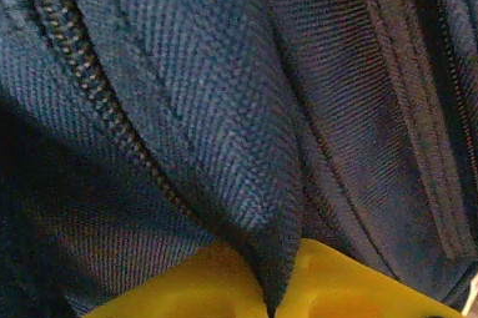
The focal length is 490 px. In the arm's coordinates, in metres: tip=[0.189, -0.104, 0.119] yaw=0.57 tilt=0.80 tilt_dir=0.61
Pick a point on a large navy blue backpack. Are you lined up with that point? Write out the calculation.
Large navy blue backpack: at (170, 20)
Where the gripper would land if lowered vertically: (270, 264)
Gap right in the image ≈ -0.017 m
Gap up in the image ≈ 0.053 m
Image right, in the arm's axes = (cos(yaw), sin(yaw)) = (cos(0.57), sin(0.57)) = (0.842, 0.540)
Image up, in the arm's axes = (-sin(yaw), cos(yaw)) = (-0.540, 0.842)
Move = gap right * image right + gap up * image up = -0.017 * (0.842, 0.540) + 0.053 * (-0.540, 0.842) = (-0.043, 0.035) m
Goal = tip + move = (0.189, -0.104) + (-0.043, 0.035) = (0.146, -0.069) m
Distance to move = sqrt((-0.043)^2 + 0.035^2) = 0.055 m
Lined up (within 0.02 m)? 0.055 >= 0.02, so no
